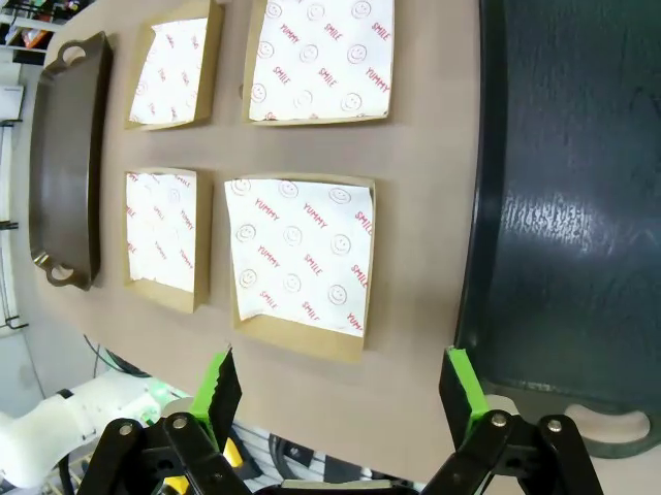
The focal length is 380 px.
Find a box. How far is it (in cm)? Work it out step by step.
Location: (301, 259)
Edges: (231, 267), (372, 267)
Size in pixels = 372 - 231 = 141 px
Real size: about 12.6 cm
Depth = focal length * real size / size in pixels = 380 * 12.6 / 141 = 34.0 cm
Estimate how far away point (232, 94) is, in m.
0.341
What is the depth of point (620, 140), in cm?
20.2
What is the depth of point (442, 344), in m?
0.288
